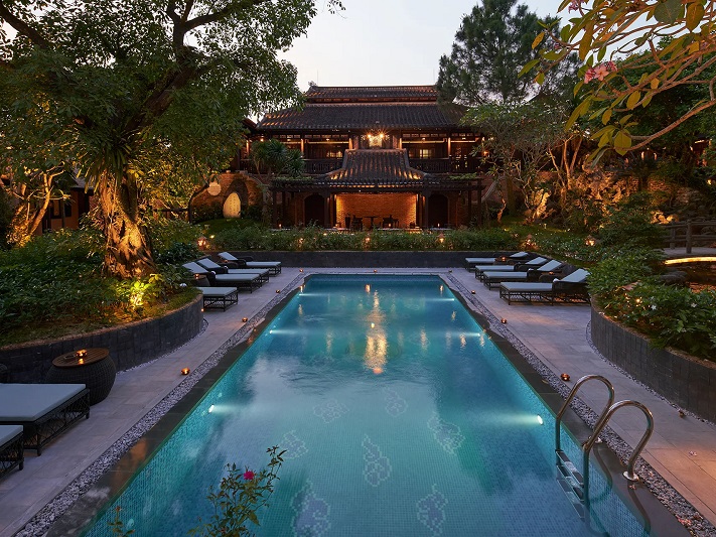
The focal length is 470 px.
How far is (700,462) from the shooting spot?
4608 mm

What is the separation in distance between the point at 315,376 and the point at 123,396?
300cm

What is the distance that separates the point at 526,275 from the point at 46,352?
12.6m

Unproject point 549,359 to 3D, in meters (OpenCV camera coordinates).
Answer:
(3.26, 1.54, 8.03)

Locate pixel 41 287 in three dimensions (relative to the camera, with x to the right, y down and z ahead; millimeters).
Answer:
(-4979, 302, 7506)

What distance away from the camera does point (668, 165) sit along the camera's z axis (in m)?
22.4

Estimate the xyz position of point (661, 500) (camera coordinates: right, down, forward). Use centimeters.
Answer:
(264, 202, 410)

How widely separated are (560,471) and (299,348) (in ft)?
19.3

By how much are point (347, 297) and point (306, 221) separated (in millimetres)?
19977

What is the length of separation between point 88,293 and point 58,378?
7.40ft

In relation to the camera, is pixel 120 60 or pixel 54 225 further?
pixel 54 225

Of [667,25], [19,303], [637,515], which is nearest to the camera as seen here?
[667,25]

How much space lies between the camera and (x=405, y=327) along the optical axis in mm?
11333

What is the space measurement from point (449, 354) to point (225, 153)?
620 centimetres

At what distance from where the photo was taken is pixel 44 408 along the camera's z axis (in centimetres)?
491

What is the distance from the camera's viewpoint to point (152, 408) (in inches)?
241

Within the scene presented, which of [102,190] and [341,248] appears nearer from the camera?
[102,190]

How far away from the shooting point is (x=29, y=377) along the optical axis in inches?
252

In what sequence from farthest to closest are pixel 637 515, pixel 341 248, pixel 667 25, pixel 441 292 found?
pixel 341 248, pixel 441 292, pixel 637 515, pixel 667 25

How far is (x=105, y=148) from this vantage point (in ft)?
26.2

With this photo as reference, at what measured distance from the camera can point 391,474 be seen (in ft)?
16.6

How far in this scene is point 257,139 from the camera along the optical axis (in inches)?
1374

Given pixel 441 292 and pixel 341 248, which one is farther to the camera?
pixel 341 248
